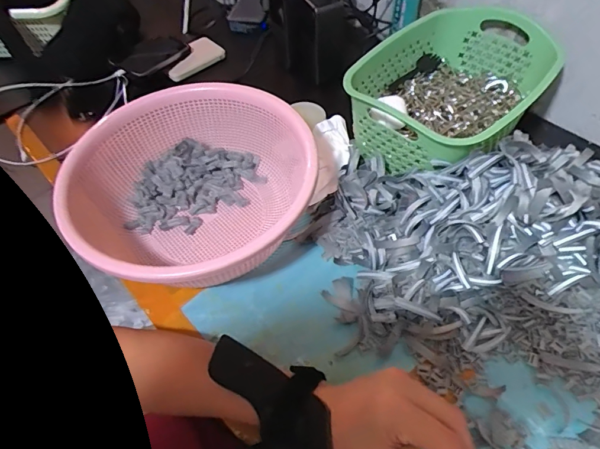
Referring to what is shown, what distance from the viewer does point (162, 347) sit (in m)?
0.361

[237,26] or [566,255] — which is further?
[237,26]

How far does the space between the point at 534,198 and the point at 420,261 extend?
136mm

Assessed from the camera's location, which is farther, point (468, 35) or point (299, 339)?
point (468, 35)

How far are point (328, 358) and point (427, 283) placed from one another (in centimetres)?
13.1

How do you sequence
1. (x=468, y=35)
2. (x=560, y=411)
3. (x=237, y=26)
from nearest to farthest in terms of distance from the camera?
(x=560, y=411) → (x=468, y=35) → (x=237, y=26)

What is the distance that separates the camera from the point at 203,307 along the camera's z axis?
1.483 ft

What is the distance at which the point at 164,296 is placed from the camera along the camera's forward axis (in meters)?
0.455

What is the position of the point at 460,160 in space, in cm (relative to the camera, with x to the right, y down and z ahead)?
(18.0, -7.1, 45.7)

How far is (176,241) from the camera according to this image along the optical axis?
1.652 ft

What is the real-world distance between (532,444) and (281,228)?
0.975 ft

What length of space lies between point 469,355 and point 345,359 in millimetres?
122

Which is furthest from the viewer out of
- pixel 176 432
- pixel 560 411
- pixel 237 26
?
pixel 237 26

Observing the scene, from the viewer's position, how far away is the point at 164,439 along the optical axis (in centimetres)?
50.3

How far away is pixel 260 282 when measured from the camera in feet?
1.539

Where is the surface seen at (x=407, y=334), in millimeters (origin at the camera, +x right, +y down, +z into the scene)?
(112, 113, 422)

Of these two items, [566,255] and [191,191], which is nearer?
[566,255]

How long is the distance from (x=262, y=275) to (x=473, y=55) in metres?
0.463

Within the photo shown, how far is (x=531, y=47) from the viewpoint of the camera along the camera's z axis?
1.816 feet

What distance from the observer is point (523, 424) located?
37.5 centimetres

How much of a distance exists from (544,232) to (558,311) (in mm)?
80

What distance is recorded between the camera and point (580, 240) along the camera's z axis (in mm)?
424

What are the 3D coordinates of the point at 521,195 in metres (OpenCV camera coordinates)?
(0.230, -0.030, 0.424)
